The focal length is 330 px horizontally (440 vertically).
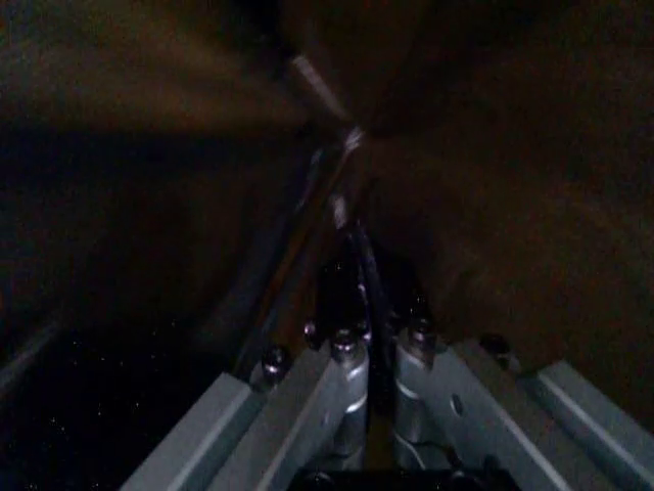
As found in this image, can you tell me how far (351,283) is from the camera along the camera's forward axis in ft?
0.355

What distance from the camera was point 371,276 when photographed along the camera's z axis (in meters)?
0.110
